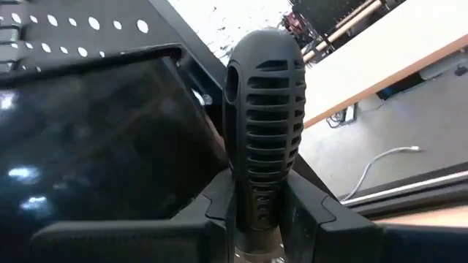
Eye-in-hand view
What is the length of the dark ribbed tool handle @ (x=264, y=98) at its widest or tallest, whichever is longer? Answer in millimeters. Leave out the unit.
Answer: 74
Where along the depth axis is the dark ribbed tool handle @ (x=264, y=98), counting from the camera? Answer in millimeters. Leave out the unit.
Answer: 74
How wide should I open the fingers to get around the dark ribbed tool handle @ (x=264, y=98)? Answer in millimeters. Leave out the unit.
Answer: 28
